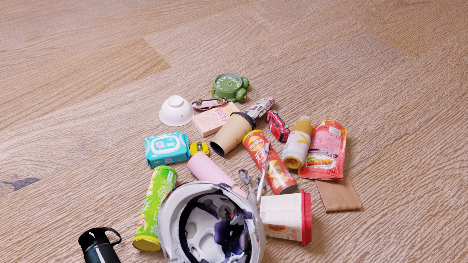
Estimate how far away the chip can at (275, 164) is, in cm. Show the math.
Edge pixels: (250, 131), (289, 193)
True size across the line of sight ≈ 21.2 cm
Size in the image = √((289 - 250)² + (193 - 131)²) = 73 px
Focal length ≈ 340 px
Distance from the camera = focal length · true size / size in the image = 340 · 21.2 / 73 = 98.7 cm
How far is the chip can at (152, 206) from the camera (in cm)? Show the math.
Edge pixels: (164, 165), (144, 251)
True size across the line of sight ≈ 22.5 cm
Size in the image = √((164 - 144)² + (251 - 165)²) = 88 px
Distance from the camera = focal length · true size / size in the image = 340 · 22.5 / 88 = 86.9 cm
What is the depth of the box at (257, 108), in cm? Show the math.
Edge pixels: (249, 115), (274, 97)
True size across the line of sight ≈ 10.4 cm
Size in the image = √((274 - 249)² + (115 - 97)²) = 31 px
Distance from the camera = focal length · true size / size in the image = 340 · 10.4 / 31 = 114.1 cm
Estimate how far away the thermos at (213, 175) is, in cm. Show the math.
Edge pixels: (196, 153), (245, 198)
True size across the line of sight ≈ 18.0 cm
Size in the image = √((245 - 196)² + (198 - 153)²) = 67 px
Distance from the camera = focal length · true size / size in the image = 340 · 18.0 / 67 = 91.3 cm
